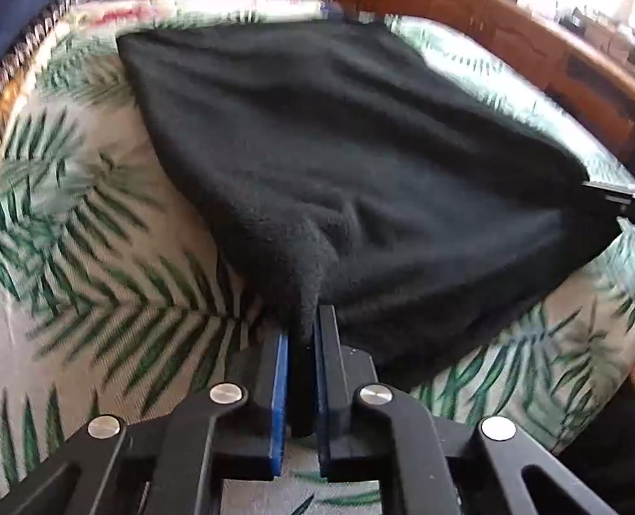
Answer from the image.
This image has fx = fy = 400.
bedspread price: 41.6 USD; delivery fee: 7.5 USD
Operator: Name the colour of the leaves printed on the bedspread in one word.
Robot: Green
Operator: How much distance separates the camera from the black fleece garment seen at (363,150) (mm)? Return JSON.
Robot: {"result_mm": 219}
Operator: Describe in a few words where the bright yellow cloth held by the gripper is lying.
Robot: The cloth is black; it's on the bed
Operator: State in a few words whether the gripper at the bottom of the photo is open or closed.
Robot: Closed on the cloth
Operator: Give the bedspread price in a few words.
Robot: 41.6 USD
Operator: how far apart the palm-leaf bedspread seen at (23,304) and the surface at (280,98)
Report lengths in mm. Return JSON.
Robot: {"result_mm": 188}
